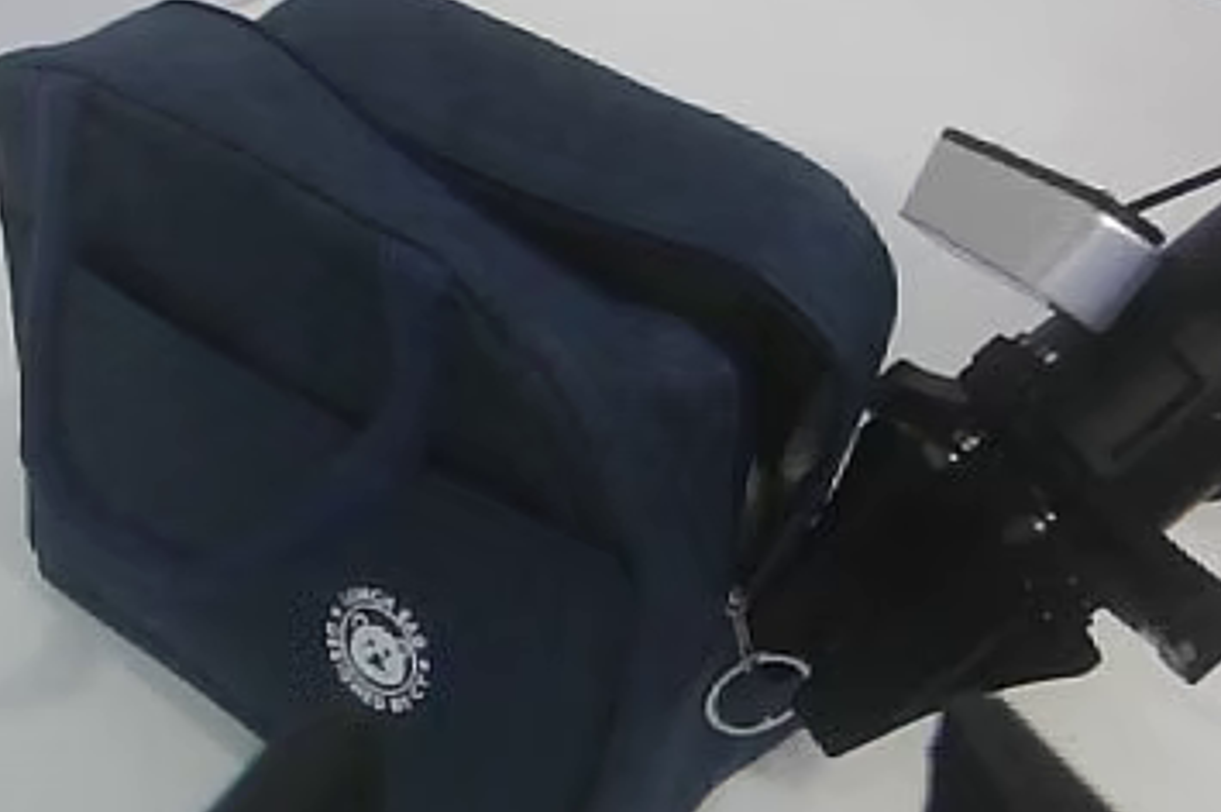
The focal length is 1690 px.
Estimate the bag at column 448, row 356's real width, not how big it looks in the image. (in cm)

About 22.0 centimetres

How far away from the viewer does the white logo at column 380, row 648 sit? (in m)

About 0.434 metres

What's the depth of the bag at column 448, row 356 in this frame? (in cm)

About 37.4 centimetres

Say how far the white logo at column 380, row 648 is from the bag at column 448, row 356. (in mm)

About 99 millimetres

